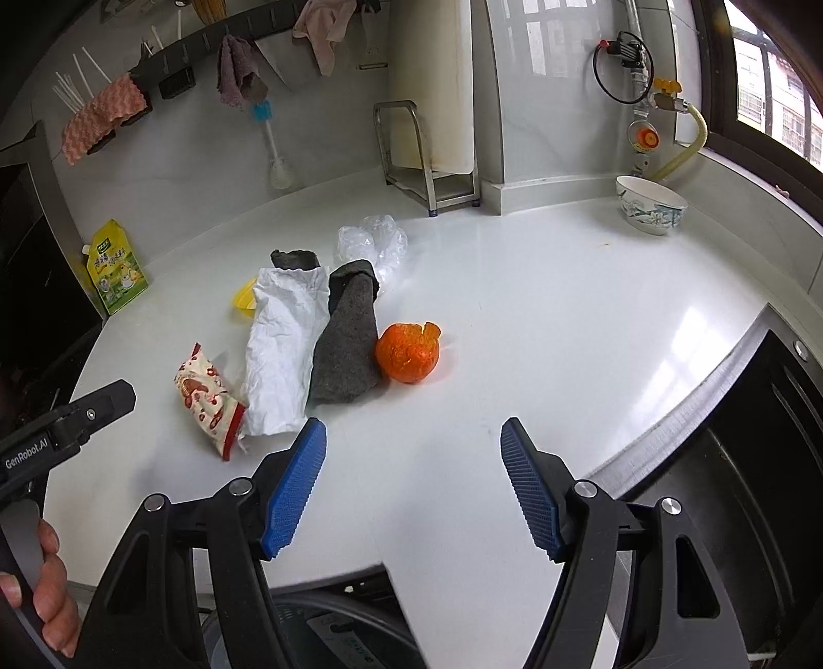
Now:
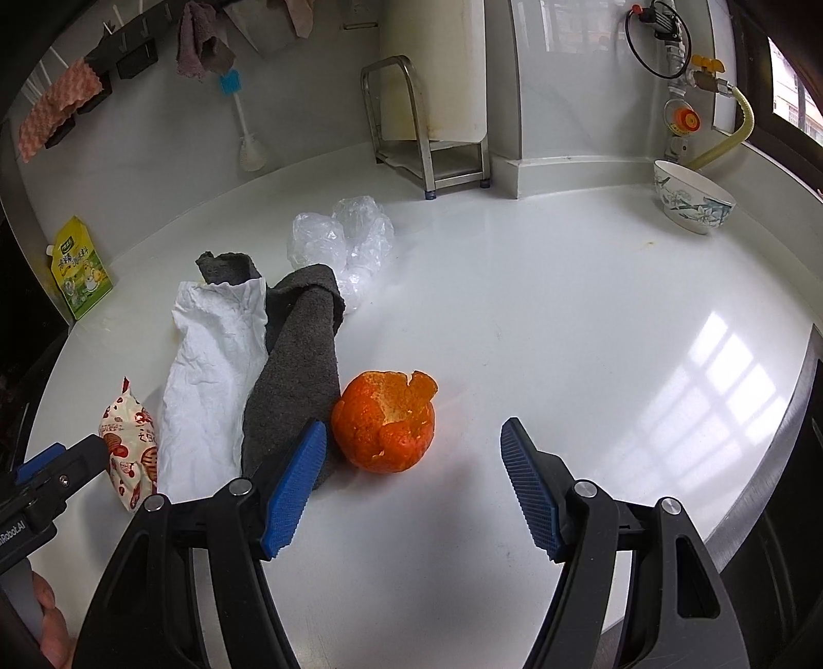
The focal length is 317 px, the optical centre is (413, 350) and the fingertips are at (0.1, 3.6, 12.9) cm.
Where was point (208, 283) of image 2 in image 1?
[284, 269]
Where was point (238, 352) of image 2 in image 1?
[307, 315]
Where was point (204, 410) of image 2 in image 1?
[280, 352]
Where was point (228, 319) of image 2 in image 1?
[299, 293]
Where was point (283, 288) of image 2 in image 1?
[341, 273]
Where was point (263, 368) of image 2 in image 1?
[328, 323]
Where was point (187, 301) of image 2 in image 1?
[267, 281]
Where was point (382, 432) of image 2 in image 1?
[409, 348]
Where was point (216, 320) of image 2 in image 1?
[290, 294]
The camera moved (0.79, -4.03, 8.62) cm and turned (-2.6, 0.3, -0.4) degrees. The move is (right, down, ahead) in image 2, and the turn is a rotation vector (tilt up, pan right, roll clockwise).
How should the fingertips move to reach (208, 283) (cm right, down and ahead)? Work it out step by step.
In image 1: (284, 269)
Lens distortion: too large to triangulate
Depth by eye: about 14.5 cm
Right of the camera: about -11.3 cm
Down from the camera: about -3.7 cm
Offset = (right, down, depth) - fingertips = (-11.3, -3.7, 14.5) - (0.1, 3.6, 12.9) = (-11.4, -7.3, 1.6) cm
Between the fingers? no
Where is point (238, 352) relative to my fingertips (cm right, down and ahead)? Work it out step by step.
In image 1: (307, 315)
Lens distortion: too large to triangulate
Depth by eye: about 15.0 cm
Right of the camera: about -9.2 cm
Down from the camera: about 0.1 cm
Offset = (right, down, depth) - fingertips = (-9.2, 0.1, 15.0) - (0.1, 3.6, 12.9) = (-9.3, -3.5, 2.1) cm
Between the fingers? no
